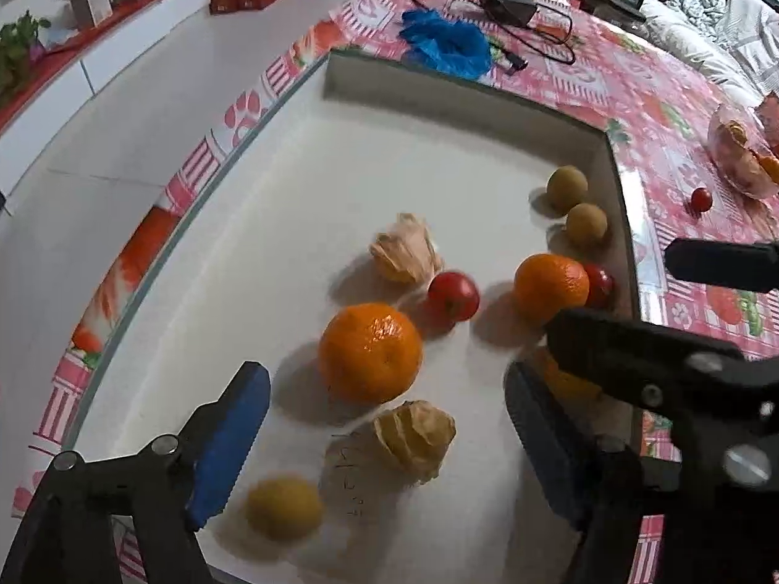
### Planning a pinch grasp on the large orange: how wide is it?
1.5 inches

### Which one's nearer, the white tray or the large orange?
The large orange

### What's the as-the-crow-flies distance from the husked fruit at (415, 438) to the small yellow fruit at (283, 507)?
2.1 inches

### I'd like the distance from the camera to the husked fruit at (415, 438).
4.6 inches

